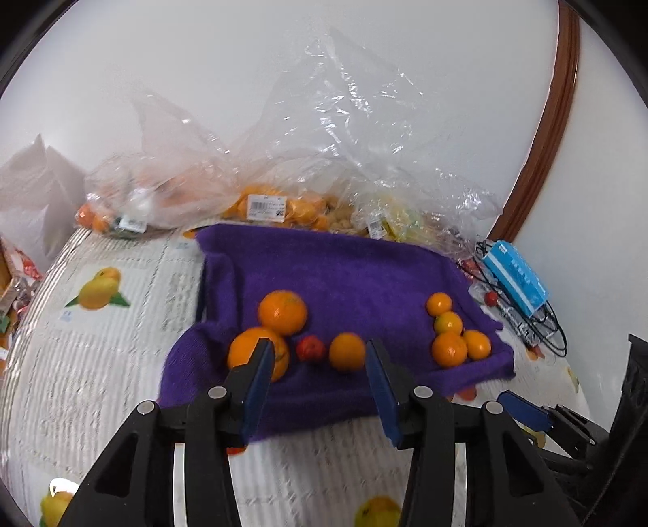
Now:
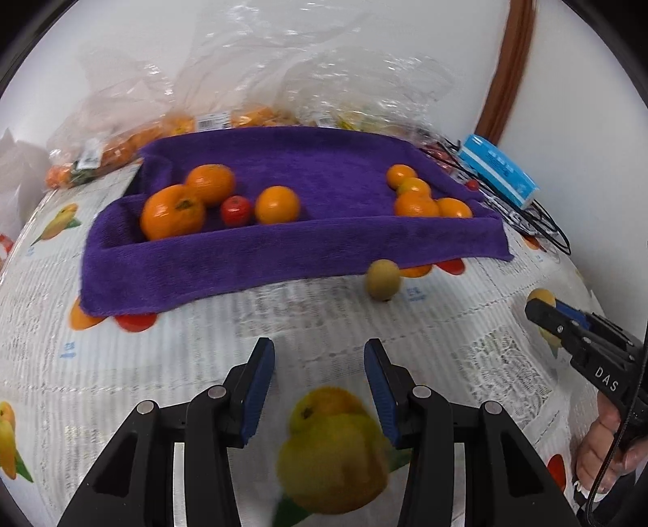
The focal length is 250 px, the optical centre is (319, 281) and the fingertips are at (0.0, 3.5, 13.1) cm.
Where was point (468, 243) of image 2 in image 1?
[483, 372]
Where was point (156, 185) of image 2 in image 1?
[221, 294]
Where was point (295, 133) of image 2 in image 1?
[349, 243]
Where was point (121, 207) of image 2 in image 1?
[198, 332]
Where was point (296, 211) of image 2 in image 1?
[362, 359]
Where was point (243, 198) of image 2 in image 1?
[318, 341]
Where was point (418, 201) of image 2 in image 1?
[452, 341]
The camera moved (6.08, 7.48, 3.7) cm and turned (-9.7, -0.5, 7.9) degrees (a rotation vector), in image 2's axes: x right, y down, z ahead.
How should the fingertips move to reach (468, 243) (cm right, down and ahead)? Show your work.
In image 1: (483, 372)
Lens distortion: too large to triangulate
Estimated depth ≈ 19.3 cm
Right of the camera ≈ 13.4 cm
Down from the camera ≈ -3.4 cm
Offset = (right, down, depth) - fingertips = (13.4, -3.4, 19.3) - (0.0, 3.5, 13.1) = (13.4, -6.9, 6.2) cm
Between the fingers? no
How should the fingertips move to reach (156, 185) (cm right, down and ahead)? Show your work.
In image 1: (221, 294)
Lens distortion: too large to triangulate
Estimated depth ≈ 18.0 cm
Right of the camera ≈ -14.9 cm
Down from the camera ≈ -8.8 cm
Offset = (right, down, depth) - fingertips = (-14.9, -8.8, 18.0) - (0.0, 3.5, 13.1) = (-14.9, -12.3, 4.9) cm
Between the fingers? no
